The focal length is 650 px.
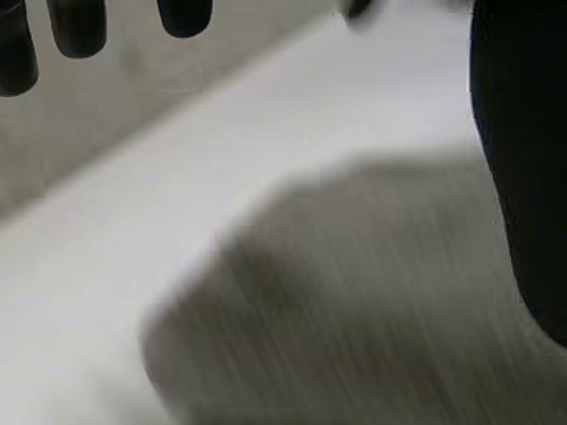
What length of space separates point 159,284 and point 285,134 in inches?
7.33

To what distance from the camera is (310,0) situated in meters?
0.833

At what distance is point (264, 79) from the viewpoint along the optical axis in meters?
0.695

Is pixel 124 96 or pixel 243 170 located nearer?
pixel 243 170

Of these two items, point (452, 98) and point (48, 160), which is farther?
point (48, 160)

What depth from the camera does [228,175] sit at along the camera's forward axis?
488mm

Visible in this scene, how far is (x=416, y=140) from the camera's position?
41.0cm

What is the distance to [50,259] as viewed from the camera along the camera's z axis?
0.487 metres

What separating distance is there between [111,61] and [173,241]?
34.2 cm

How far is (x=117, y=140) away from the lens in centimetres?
70.7

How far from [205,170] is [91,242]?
10.7cm

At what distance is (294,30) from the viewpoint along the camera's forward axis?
0.825 meters

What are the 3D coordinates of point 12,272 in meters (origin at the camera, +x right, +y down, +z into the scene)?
(-0.218, 0.048, 0.497)

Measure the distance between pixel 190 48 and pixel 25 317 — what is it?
42.3 centimetres

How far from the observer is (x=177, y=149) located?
609 millimetres

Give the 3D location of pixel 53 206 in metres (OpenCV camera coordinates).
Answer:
(-0.224, -0.006, 0.612)

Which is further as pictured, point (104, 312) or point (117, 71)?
point (117, 71)
